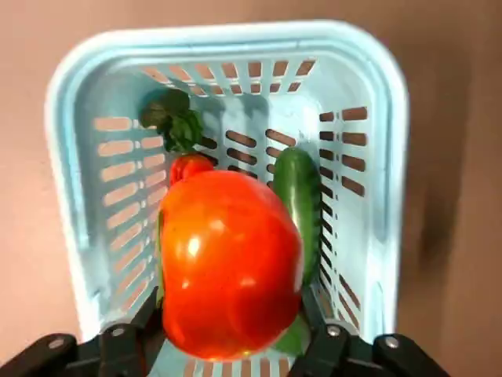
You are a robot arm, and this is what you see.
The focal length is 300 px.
Prompt: If the basket located at column 314, row 84 were slid to the tomato located at column 232, row 254, which way would it move in the image, down or up? Return JSON.
Response: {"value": "down"}

Prompt: is the red pepper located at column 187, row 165 farther from the camera than the tomato located at column 232, row 254 or closer? one word please
Return JSON.
Response: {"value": "farther"}

Prompt: Is the tomato located at column 232, row 254 narrow enough to fit in a gripper that opens to 12 cm? Return JSON.
Response: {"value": true}

Prompt: in terms of distance from the camera, is the tomato located at column 232, row 254 farther or closer than the basket located at column 314, row 84? Return JSON.
Response: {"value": "closer"}

Prompt: The basket located at column 314, row 84 is the target. Which way does the tomato located at column 232, row 254 have to move in the image to reach it, right or left? Return JSON.
Response: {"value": "right"}

Prompt: Which way, left or right, should the basket located at column 314, row 84 be dragged across the image to reach the red pepper? Return JSON.
Response: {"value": "left"}

Prompt: From the red pepper, which vertical direction in the image leads to the tomato located at column 232, row 254? Say up or down. Return JSON.
Response: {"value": "down"}

